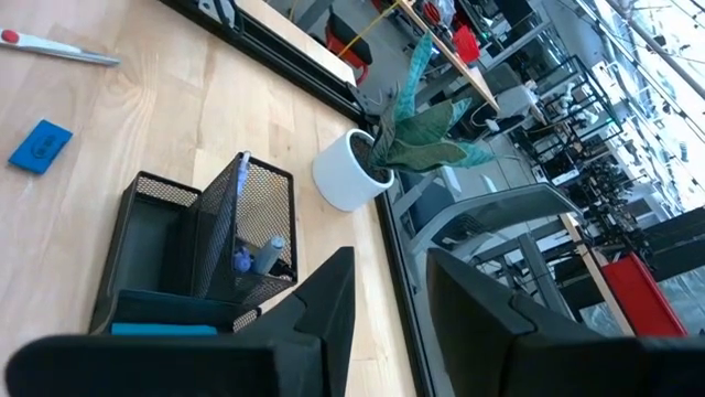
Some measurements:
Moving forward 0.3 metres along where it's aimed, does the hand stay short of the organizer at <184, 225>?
no
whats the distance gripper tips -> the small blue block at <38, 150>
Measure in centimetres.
28.7
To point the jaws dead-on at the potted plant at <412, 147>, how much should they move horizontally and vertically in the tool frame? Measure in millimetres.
right by 56; down by 30
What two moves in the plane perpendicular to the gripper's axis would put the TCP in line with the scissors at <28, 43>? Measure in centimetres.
left by 27.6; up by 7.4
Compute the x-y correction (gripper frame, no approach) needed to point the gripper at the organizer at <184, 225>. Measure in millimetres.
left by 159; down by 74
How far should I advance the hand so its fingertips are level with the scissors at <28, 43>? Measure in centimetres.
21.8
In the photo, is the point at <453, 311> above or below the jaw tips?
below
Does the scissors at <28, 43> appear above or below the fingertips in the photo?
above
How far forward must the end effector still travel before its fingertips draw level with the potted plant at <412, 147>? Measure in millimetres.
305
